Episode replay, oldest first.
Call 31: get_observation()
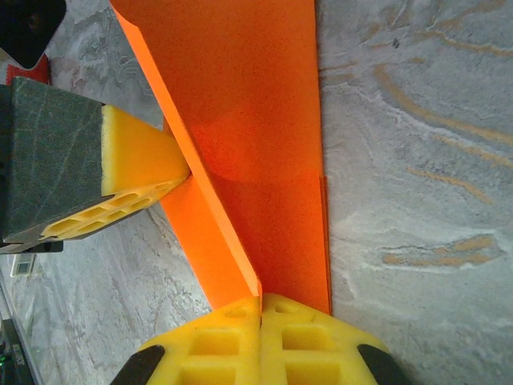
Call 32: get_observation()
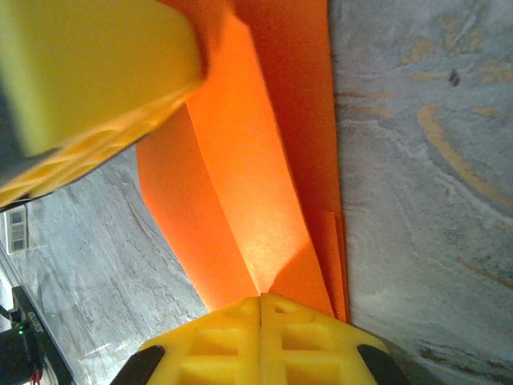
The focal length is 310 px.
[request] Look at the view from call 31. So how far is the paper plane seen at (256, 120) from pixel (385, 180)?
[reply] 4.2 centimetres
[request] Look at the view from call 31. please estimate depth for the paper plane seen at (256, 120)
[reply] 9.7 centimetres
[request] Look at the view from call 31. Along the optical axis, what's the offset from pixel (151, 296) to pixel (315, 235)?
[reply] -6.9 centimetres
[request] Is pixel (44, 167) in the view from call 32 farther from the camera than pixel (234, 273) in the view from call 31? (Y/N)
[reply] N
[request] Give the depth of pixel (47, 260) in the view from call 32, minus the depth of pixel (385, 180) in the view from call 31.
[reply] 21.4 centimetres
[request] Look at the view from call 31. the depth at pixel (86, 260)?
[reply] 22.9 centimetres
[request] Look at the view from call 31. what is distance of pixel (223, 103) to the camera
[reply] 9.8 centimetres
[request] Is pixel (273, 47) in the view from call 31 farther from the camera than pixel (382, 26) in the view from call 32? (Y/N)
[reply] Y
